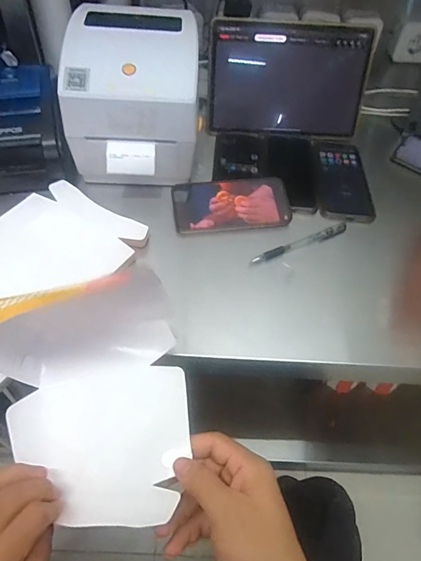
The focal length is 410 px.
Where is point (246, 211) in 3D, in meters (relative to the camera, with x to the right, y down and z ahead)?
(0.049, -0.095, 0.570)

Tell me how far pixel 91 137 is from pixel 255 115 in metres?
0.286

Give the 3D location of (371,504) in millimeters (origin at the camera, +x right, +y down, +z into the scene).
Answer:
(457, 639, 1168)

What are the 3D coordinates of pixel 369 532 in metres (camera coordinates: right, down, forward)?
(0.448, 0.712, 1.160)

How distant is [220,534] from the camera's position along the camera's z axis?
29.7cm

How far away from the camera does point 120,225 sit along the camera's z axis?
52.8cm

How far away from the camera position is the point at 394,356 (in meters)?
0.643

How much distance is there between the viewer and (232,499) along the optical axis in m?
0.308

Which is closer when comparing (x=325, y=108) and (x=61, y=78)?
(x=61, y=78)

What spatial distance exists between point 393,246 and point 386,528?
913mm

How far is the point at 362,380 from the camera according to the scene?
1102mm

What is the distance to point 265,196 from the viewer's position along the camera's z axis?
0.582m

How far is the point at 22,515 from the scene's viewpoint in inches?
12.24

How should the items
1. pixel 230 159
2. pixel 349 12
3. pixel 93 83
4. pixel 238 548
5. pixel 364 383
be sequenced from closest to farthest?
pixel 238 548 → pixel 93 83 → pixel 230 159 → pixel 349 12 → pixel 364 383

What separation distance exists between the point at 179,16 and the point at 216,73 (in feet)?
0.337

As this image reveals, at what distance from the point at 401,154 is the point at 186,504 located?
61.7cm

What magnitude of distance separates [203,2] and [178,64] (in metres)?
0.541

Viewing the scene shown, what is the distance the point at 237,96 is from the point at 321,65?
0.445 ft

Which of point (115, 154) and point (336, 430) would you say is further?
point (336, 430)

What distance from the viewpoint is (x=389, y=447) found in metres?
1.094

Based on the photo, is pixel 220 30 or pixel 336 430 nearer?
pixel 220 30

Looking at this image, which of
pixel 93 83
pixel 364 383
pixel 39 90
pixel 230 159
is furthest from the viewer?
pixel 364 383

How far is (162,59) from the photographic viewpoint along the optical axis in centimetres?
51.2
